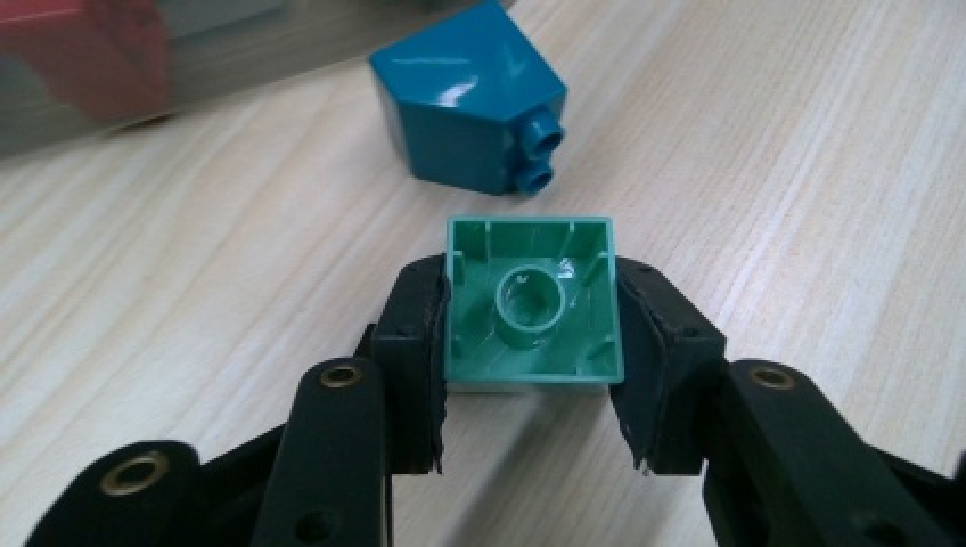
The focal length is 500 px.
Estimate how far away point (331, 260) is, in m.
0.122
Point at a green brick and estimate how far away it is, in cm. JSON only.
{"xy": [531, 313], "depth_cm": 9.1}
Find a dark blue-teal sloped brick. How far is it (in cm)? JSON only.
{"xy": [475, 96], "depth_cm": 10.1}
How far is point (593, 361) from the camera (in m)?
0.086
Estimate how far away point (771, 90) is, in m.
0.138
